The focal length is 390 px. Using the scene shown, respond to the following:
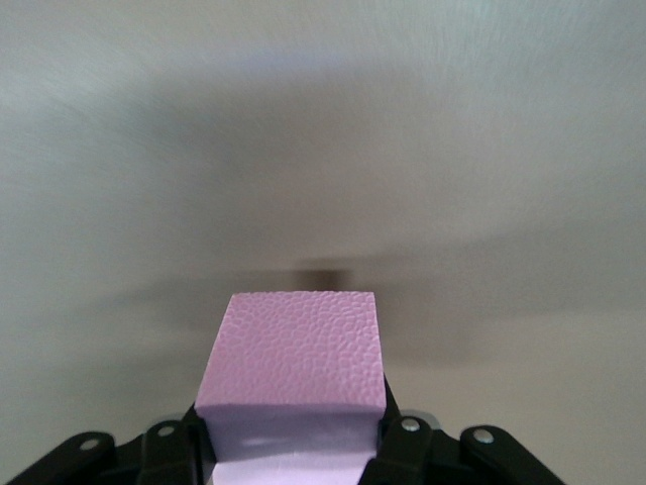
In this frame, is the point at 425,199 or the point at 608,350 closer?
the point at 425,199

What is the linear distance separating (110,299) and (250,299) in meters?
0.105

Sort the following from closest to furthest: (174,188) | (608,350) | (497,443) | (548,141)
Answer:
(497,443) → (548,141) → (174,188) → (608,350)

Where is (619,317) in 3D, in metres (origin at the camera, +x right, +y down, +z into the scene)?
(0.149, 0.037, 0.197)

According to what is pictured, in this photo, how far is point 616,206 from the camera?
6.80 inches

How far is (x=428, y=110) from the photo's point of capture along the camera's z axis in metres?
0.161

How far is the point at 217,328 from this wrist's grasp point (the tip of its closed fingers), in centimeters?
7.4

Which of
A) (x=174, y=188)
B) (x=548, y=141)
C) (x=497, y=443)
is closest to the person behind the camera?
(x=497, y=443)

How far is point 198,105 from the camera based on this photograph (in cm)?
16.7

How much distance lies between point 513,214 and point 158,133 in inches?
6.45

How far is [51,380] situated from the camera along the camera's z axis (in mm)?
244

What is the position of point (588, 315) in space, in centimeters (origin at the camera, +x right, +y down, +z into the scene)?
(13.4, 3.7, 19.7)

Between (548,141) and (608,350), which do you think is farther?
(608,350)

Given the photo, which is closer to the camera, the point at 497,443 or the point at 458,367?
the point at 497,443

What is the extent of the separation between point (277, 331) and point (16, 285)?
0.170 meters

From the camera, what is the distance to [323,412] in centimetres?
11.6

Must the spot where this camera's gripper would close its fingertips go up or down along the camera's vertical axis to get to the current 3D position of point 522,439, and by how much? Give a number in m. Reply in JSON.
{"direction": "down", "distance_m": 0.060}

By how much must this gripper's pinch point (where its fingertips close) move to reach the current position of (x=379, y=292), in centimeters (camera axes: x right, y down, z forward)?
(3.8, -3.5, 3.6)

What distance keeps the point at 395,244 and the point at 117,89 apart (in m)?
0.141

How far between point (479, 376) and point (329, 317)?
12.0 cm

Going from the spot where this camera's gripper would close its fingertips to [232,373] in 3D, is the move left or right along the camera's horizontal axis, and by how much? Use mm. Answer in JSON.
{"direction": "left", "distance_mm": 19}

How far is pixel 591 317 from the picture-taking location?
198mm

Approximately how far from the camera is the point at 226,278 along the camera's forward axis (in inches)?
8.00

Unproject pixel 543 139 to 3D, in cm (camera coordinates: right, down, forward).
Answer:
(9.2, -4.4, 16.3)

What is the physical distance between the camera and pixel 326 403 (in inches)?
4.58

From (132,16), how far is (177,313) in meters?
0.143

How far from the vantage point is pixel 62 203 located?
0.628ft
